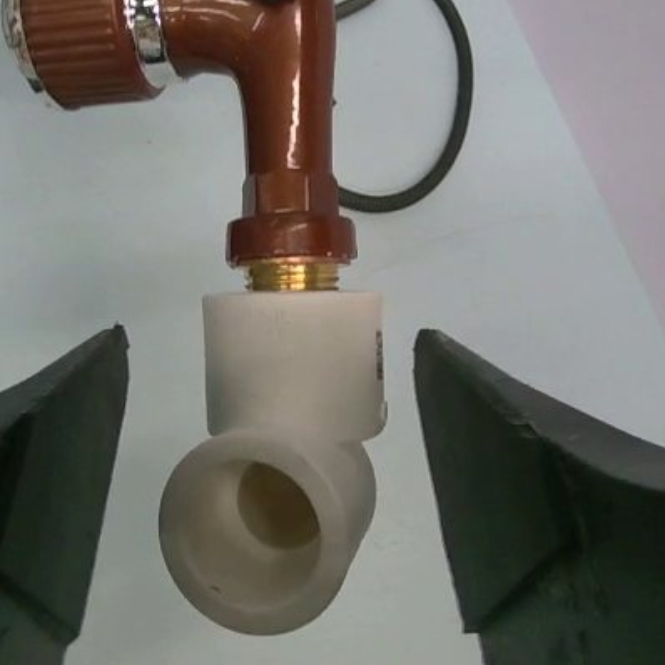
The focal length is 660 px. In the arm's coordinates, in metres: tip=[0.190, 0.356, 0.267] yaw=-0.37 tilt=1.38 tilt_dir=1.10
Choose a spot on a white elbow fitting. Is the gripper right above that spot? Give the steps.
White elbow fitting: at (269, 505)
Spot straight below the gripper: (269, 342)
Offset right in the image ≈ -0.005 m
Offset up in the image ≈ -0.037 m
Image right, in the arm's axes = (cos(yaw), sin(yaw)) = (cos(-0.37), sin(-0.37)) = (0.932, -0.362)
Image up, in the arm's axes = (-sin(yaw), cos(yaw)) = (0.362, 0.932)
Move = offset right × image right + offset up × image up = -0.005 × (0.932, -0.362) + (-0.037) × (0.362, 0.932) = (-0.018, -0.033) m
Goal = tip + move = (0.190, 0.356) + (-0.018, -0.033) = (0.172, 0.323) m
Distance to move = √((-0.018)² + (-0.033)²) = 0.038 m
Lined up (within 0.02 m)? 0.038 ≥ 0.02, so no
